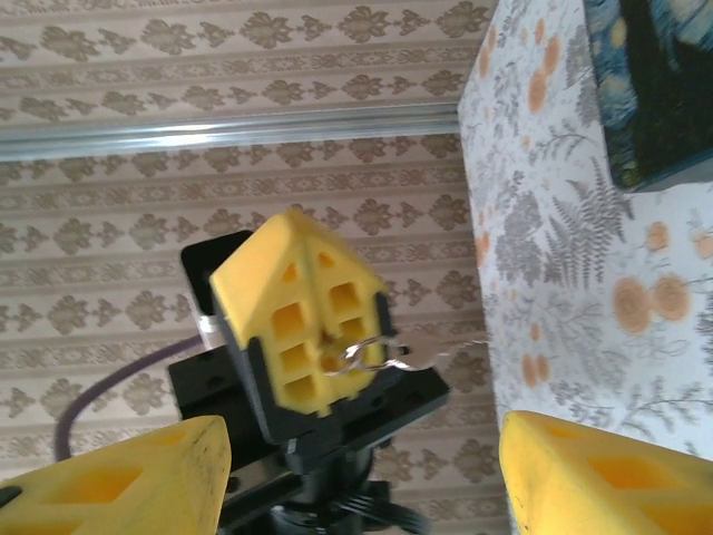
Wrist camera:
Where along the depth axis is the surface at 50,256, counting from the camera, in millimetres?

about 775mm

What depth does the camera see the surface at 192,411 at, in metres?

about 0.170m

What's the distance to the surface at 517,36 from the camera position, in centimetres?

about 47.1cm

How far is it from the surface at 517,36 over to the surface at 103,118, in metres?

about 0.694m

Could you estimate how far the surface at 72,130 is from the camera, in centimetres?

about 79.0cm

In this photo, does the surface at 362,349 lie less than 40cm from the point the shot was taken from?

yes

